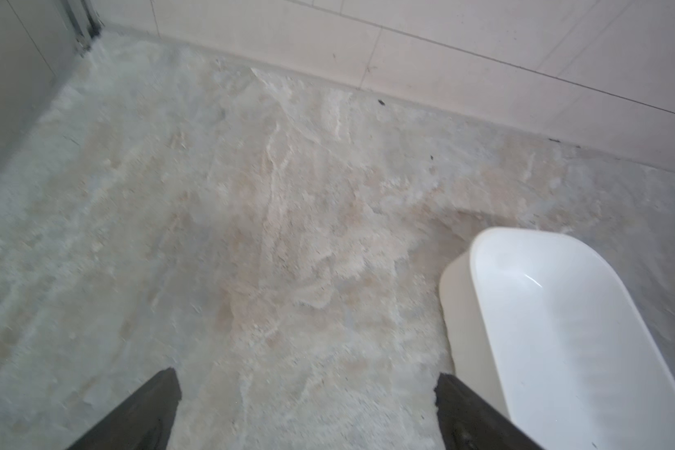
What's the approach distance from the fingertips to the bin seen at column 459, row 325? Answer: Roughly 0.118 metres.
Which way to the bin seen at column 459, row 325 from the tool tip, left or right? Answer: Hmm, right.
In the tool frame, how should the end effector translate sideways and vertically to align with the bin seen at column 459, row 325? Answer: It's 0.132 metres right and 0.112 metres down in the gripper's frame.
